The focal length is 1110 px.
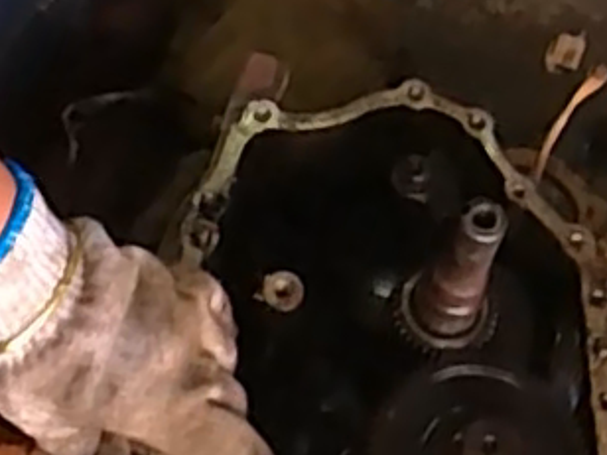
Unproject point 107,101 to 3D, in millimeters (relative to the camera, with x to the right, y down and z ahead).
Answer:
(-115, -74, 664)

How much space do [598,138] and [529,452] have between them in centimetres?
32.7

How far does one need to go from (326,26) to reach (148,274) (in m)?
0.294

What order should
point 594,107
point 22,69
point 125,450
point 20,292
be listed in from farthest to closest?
point 594,107, point 22,69, point 125,450, point 20,292

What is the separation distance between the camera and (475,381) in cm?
49.6

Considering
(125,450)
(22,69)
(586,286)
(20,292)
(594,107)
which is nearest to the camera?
(20,292)

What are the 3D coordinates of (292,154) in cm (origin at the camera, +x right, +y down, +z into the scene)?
(-0.5, -3.7, 56.3)

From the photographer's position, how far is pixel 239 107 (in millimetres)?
557

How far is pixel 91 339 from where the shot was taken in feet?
1.383

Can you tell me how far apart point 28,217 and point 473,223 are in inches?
6.58

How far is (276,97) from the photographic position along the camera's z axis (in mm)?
564

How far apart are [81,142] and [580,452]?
36.0cm

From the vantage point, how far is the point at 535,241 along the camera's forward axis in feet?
1.760

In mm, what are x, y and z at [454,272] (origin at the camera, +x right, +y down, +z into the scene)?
(63, 19, 461)

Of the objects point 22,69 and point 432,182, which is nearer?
point 432,182

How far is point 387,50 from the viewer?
70.7 cm

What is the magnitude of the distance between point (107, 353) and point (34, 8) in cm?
28.1

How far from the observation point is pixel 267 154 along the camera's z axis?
22.08 inches

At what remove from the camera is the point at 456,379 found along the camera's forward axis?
1.631 feet

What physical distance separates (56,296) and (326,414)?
203 millimetres

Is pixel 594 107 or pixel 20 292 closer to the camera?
pixel 20 292

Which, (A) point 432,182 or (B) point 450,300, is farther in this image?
(A) point 432,182

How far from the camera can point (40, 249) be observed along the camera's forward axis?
413mm
